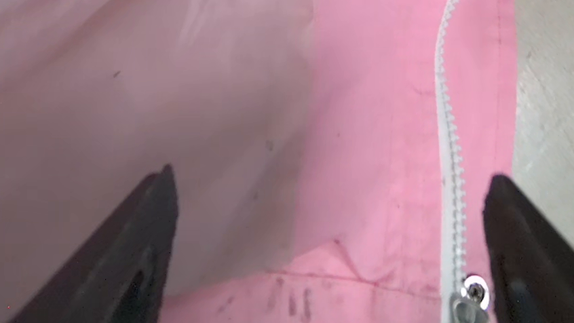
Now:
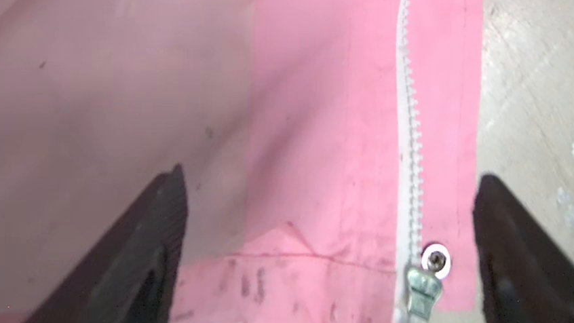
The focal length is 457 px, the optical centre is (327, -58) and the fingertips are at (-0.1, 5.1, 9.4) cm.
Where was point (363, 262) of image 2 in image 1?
[408, 288]
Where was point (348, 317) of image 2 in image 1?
out of view
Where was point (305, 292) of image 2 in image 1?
[350, 317]
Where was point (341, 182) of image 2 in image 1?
[386, 204]
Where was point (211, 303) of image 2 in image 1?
[259, 322]
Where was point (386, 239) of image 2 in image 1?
[430, 264]
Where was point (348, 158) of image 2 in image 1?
[393, 180]
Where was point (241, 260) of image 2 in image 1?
[288, 278]
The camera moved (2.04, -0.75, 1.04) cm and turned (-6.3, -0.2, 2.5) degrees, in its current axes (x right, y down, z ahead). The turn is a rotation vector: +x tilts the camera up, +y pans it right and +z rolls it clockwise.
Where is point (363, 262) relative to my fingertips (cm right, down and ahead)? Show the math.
Same point in image 1: (408, 288)
Lens distortion: small
Without the rotation = (408, 288) rotated by (6.3, 0.2, -2.5) degrees = (417, 211)
Disparity in x = 417 - 363 = 54 px
Pixels from centre = 417 - 327 = 90 px
Depth = (focal length * move right - pixels from centre * move ahead) / disparity = (457 * 2.04 - 90 * 1.04) / 54 = (932.28 - 93.6) / 54 = 838.68 / 54 = 15.5 cm
Right of the camera ~ 1.2 cm
Down from the camera ~ 10.2 cm
From the fingertips = (right, down, depth) - fingertips = (1.2, 10.2, 15.5) - (-0.1, 5.1, 9.4) = (1.3, 5.1, 6.1) cm
Would closing now pinch that exact spot? no
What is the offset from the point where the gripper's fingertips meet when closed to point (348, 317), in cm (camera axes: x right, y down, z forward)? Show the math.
Same point in image 1: out of view, so can't triangulate
Depth ~ 14.8 cm
Right of the camera ~ 0.7 cm
Down from the camera ~ 11.4 cm
From the fingertips = (right, down, depth) - fingertips = (0.7, 11.4, 14.8) - (-0.1, 5.1, 9.4) = (0.8, 6.3, 5.4) cm
Would closing now pinch that exact spot? no
